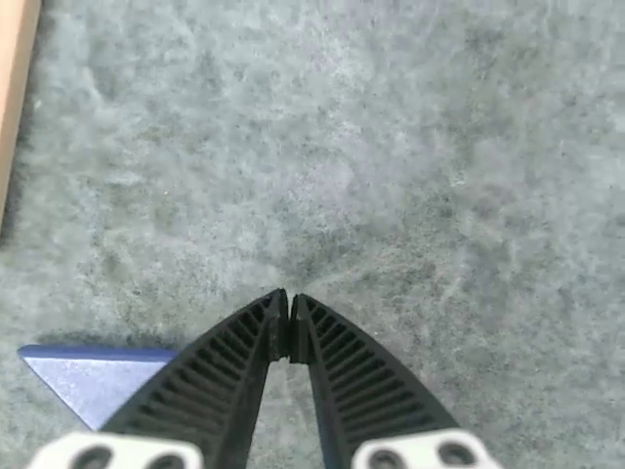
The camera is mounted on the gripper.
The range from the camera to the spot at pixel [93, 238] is 5.5 inches.
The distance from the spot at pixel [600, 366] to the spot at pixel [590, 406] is 0.6 inches.
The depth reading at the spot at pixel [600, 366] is 6.4 inches.
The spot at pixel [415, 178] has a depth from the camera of 6.0 inches.
